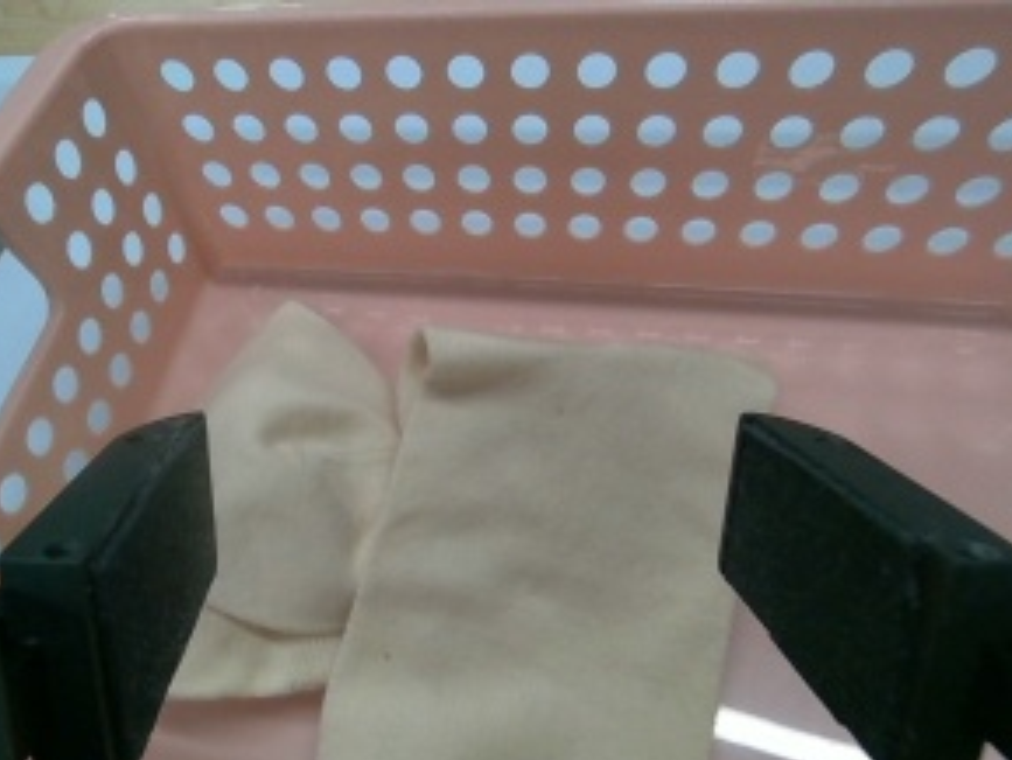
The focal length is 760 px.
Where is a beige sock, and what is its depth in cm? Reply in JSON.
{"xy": [527, 684], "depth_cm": 16.0}
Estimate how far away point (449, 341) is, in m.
0.170
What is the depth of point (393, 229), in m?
0.223
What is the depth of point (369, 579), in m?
0.163
